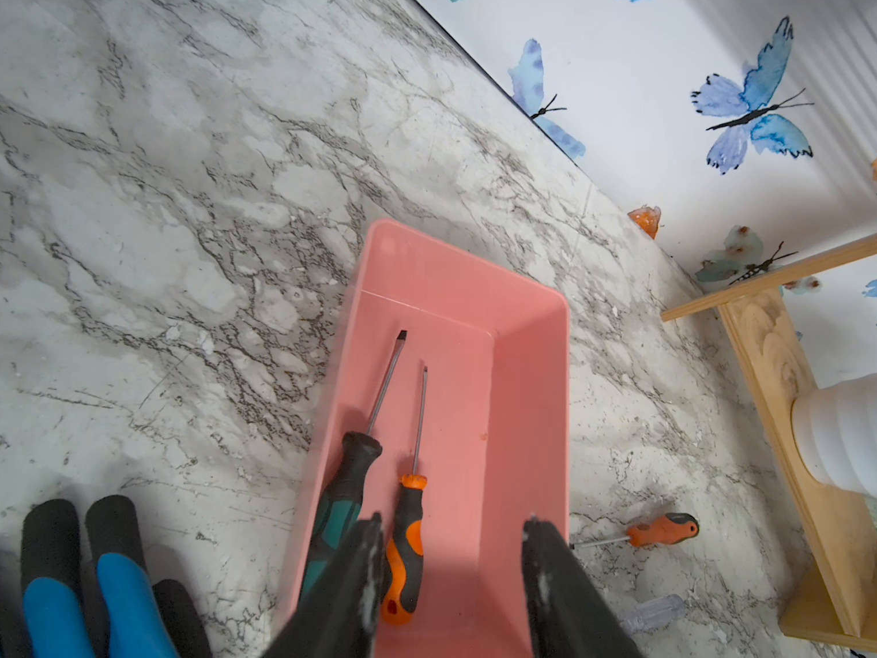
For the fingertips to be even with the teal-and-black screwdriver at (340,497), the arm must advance 9.8 centimeters.
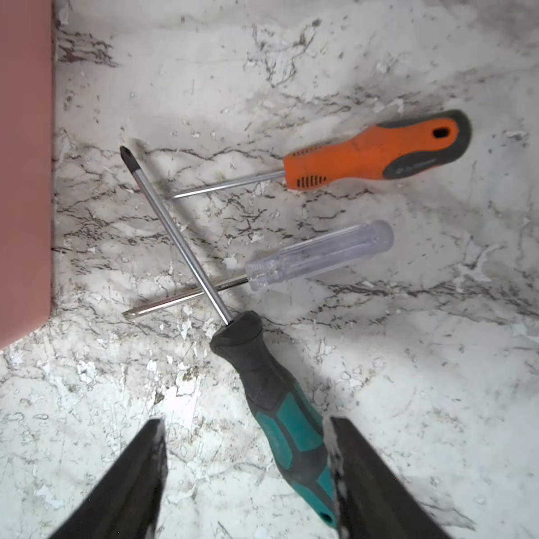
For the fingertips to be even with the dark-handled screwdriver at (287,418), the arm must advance 3.3 centimeters.
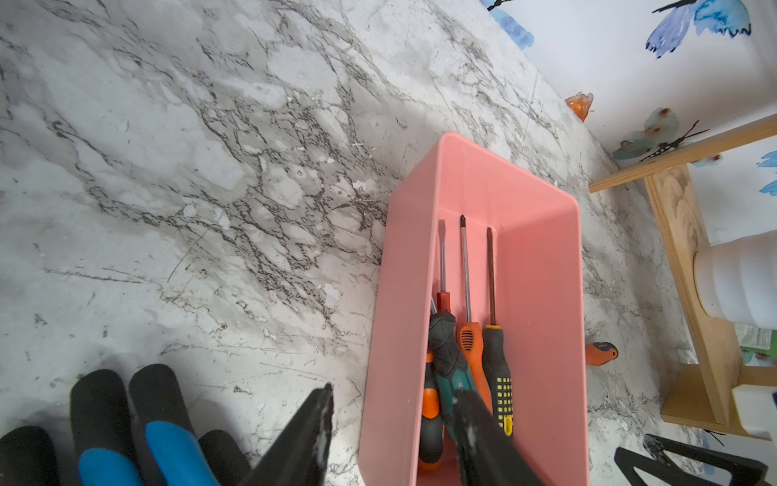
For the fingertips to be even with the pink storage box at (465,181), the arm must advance 16.0 centimeters.
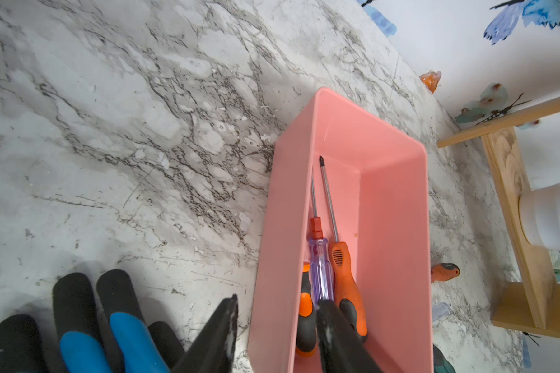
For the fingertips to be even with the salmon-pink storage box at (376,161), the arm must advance 16.5 centimeters.
